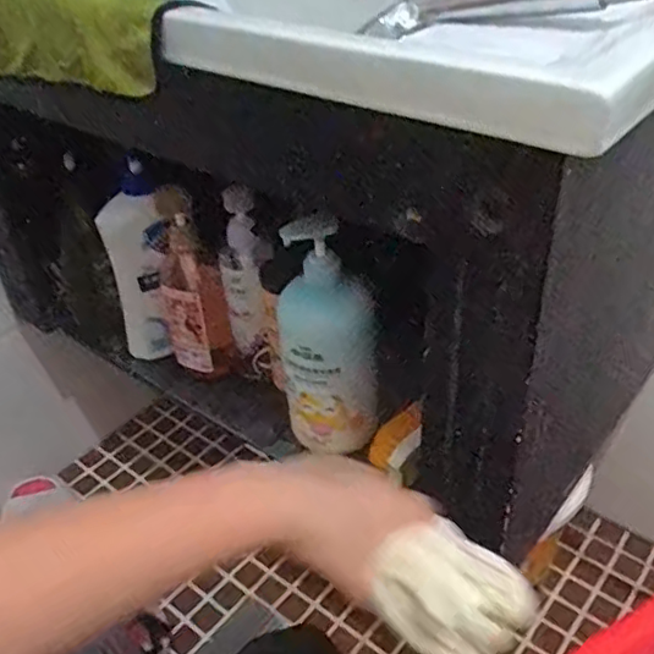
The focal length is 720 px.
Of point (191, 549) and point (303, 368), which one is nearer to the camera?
point (191, 549)

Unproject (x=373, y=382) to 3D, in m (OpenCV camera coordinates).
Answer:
(0.046, 0.055, 0.710)

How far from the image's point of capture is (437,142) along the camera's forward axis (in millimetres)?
594

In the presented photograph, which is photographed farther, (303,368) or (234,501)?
(303,368)

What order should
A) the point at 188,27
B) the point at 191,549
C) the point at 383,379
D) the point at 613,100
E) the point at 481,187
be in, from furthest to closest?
the point at 383,379 → the point at 481,187 → the point at 188,27 → the point at 191,549 → the point at 613,100

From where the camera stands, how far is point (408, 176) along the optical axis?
1.982 ft

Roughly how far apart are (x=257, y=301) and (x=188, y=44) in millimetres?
327

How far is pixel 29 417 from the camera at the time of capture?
3.983 feet

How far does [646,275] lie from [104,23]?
600mm

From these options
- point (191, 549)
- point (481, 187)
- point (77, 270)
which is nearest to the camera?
point (191, 549)

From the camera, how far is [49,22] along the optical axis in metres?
0.588

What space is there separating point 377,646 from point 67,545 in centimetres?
72.1

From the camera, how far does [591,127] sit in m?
0.334

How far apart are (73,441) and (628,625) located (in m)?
0.959

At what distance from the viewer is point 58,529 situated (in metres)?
0.371

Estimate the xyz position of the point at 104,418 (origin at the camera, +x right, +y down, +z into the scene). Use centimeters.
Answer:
(-41.3, 17.0, 133.0)

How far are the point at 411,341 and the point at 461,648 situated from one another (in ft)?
1.024

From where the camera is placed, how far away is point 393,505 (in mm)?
484

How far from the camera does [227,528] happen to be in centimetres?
42.1

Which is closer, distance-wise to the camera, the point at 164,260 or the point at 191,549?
the point at 191,549

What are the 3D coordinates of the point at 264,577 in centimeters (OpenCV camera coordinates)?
(-9.3, 37.4, 106.8)

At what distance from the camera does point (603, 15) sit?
0.472 metres

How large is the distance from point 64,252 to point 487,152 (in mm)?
596
